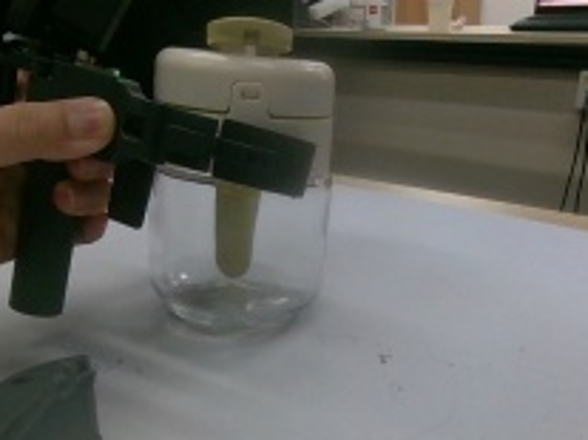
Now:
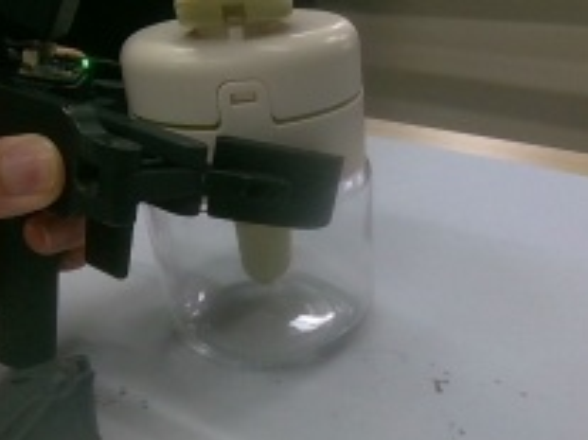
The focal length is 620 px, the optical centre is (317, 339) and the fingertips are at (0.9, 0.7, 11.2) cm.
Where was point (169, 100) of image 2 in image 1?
[191, 91]
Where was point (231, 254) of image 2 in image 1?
[207, 253]
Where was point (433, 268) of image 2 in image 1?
[380, 275]
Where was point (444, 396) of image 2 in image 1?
[385, 362]
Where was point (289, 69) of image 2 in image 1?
[285, 81]
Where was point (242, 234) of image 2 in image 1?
[219, 232]
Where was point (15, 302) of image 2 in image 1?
[34, 261]
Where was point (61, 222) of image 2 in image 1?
[88, 186]
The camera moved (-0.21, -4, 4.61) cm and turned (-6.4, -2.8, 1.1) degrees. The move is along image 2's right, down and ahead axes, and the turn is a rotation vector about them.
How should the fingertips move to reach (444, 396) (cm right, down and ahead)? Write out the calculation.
Match in image 1: (385, 362)
Lens distortion: small
With the camera's turn undone = (385, 362) rotated by (6.4, 2.8, -1.1) degrees = (416, 291)
Shift in y = 291 − 396 = -105 px
Pixels from centre = 291 − 339 = -48 px
Depth = (focal length × move down − pixels from centre × move ahead) / shift = (620 × (-4) − (-48) × 4.61) / (-105) = (-2480 − (-221.28)) / (-105) = -2258.72 / (-105) = 21.5 cm
Right of the camera = (x − centre x) × depth / focal length = (444 − 317) × 21.5 / 620 = 4.4 cm
Down from the camera = (y − centre y) × depth / focal length = (396 − 339) × 21.5 / 620 = 2.0 cm
From the fingertips = (right, down, depth) − fingertips = (4.4, 2.0, 21.5) − (0.9, 0.7, 11.2) = (3.5, 1.3, 10.3) cm
Between the fingers? no
